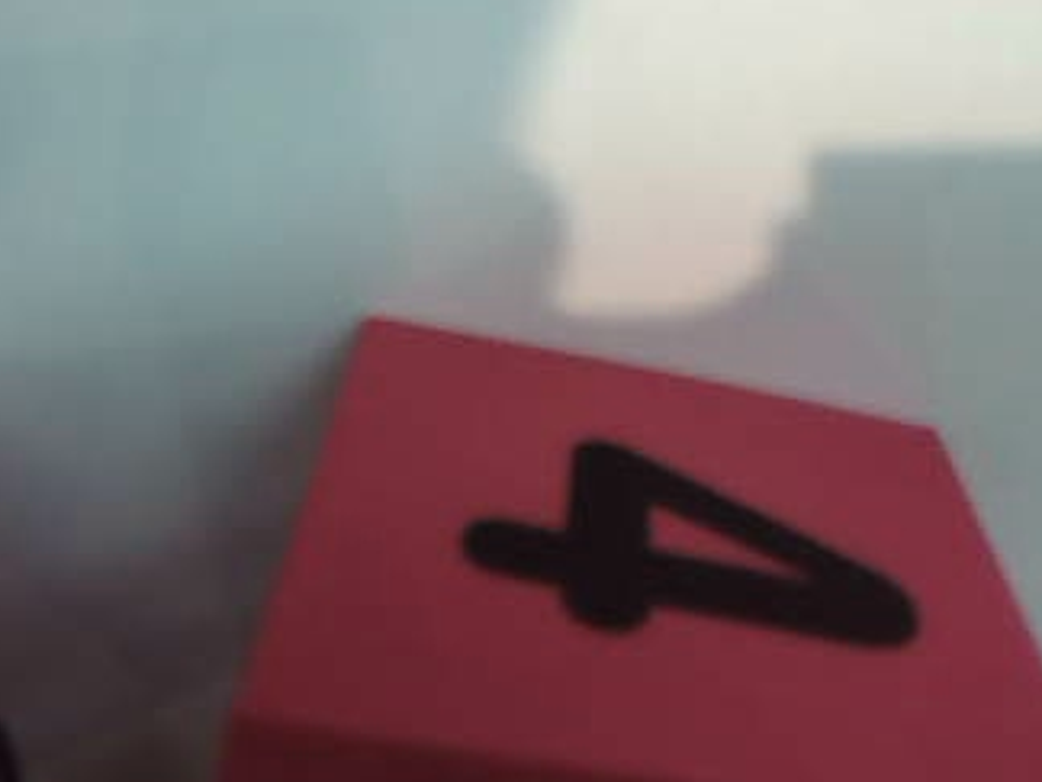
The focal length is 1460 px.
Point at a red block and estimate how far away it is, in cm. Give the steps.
Position in the image: (648, 667)
Edge pixels: (258, 643), (1033, 643)
Apparent size = 1033 − 258 = 775 px
True size ≈ 5.2 cm
Distance = focal length × true size / apparent size = 1460 × 5.2 / 775 = 9.8 cm
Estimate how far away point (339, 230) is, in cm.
12.1
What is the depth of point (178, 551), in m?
0.131
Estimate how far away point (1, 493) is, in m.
0.128
